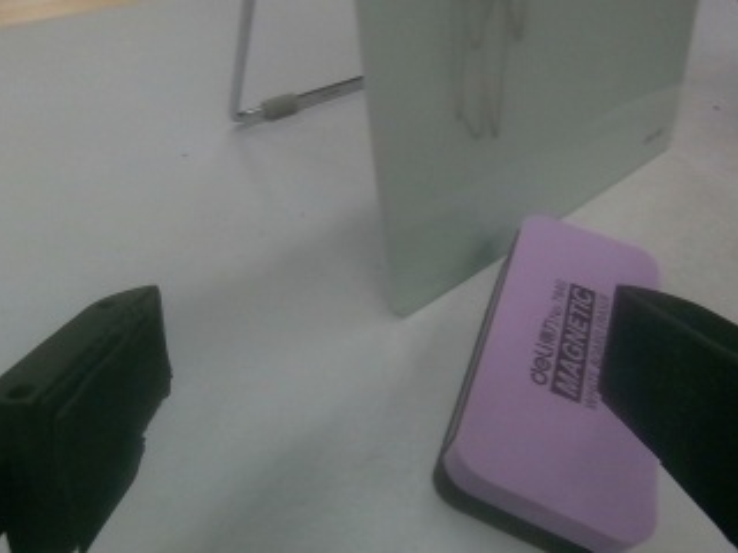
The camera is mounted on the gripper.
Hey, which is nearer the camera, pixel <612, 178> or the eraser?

The eraser

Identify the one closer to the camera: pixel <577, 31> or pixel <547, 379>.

Pixel <547, 379>

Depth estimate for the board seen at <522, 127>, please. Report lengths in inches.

7.7 in

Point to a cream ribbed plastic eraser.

No cream ribbed plastic eraser in view

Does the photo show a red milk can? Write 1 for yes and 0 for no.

0

